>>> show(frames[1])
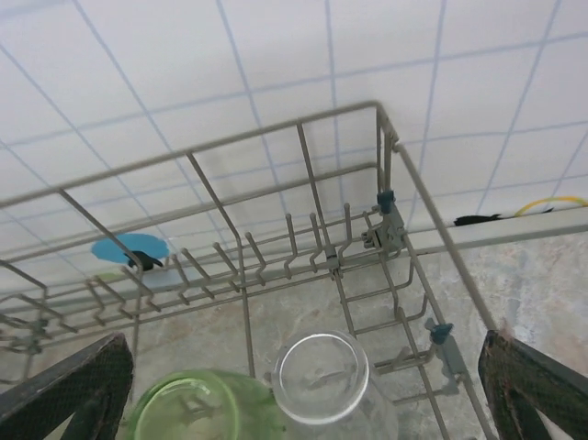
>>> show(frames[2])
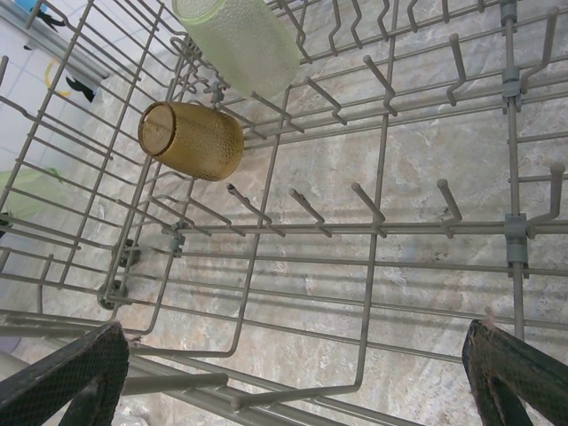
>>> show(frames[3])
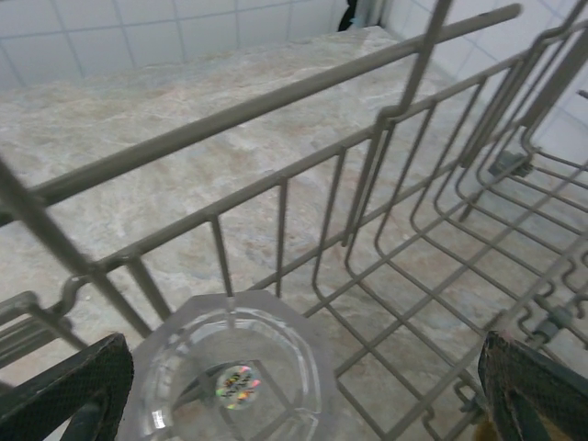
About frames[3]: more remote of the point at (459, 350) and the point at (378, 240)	The point at (378, 240).
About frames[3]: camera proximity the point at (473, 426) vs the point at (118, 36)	The point at (473, 426).
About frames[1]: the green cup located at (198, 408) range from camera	20.0 cm.
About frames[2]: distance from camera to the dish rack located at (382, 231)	24.7 cm.
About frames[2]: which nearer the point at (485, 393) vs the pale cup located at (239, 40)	The point at (485, 393).
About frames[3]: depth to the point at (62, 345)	24.0 cm.
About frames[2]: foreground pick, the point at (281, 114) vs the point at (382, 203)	The point at (382, 203).
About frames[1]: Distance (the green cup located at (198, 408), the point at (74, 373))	14.8 cm.
